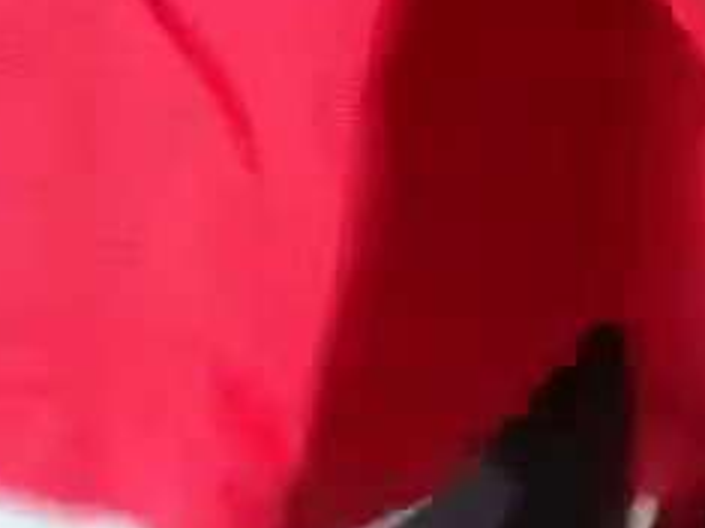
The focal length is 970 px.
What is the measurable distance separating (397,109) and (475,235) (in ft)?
0.059

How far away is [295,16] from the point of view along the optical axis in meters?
0.116

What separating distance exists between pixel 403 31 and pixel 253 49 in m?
0.018

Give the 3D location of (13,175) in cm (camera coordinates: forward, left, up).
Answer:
(12.5, 3.8, 1.1)

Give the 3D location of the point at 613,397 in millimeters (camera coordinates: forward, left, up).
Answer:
(82, -22, -12)

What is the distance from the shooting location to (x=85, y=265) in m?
0.127

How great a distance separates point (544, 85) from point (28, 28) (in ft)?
0.195

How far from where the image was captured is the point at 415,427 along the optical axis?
12.7cm

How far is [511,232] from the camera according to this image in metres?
0.120

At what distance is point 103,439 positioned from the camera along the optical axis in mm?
129

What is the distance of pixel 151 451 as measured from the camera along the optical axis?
0.422ft

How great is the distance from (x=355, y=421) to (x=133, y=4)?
0.056 metres

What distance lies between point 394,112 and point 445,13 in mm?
13

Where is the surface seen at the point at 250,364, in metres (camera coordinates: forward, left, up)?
(0.126, 0.012, -0.012)

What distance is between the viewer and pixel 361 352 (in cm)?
12.4

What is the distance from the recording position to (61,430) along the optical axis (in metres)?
0.129

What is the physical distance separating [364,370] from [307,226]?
19 mm

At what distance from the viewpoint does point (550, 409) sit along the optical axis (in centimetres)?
8.0
